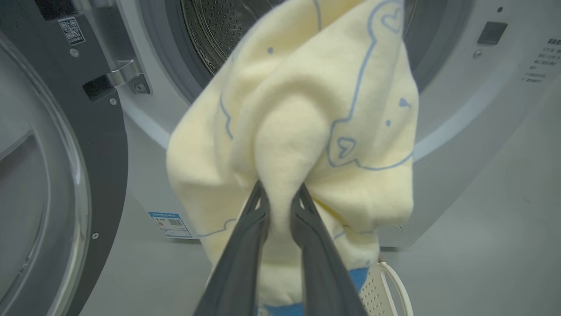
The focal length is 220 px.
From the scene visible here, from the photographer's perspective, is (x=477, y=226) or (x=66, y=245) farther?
(x=477, y=226)

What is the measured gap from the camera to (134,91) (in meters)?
0.263

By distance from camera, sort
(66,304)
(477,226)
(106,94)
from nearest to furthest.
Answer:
(66,304), (106,94), (477,226)

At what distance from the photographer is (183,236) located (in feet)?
1.571

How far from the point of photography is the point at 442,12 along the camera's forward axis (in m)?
0.205

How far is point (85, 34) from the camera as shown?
0.190m

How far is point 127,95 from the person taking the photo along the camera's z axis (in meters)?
0.265

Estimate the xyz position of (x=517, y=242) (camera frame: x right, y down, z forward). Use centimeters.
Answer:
(62.1, 23.7, 52.3)

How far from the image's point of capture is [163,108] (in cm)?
27.5

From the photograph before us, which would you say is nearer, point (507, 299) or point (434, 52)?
point (434, 52)

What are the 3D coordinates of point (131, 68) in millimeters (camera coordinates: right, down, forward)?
(-171, -96, 240)

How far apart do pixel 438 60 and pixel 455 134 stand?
10.9 cm

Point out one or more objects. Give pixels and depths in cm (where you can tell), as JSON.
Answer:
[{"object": "drum", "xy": [210, 30]}, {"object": "blue sticker", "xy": [171, 224], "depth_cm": 44.0}, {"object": "washer", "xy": [460, 131], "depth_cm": 27.4}]

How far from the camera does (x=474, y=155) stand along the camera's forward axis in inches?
12.05

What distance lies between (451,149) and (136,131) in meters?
0.436

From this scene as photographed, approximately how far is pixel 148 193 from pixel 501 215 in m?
0.894

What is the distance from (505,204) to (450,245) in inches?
10.85

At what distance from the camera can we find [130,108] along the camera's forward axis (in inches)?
10.76
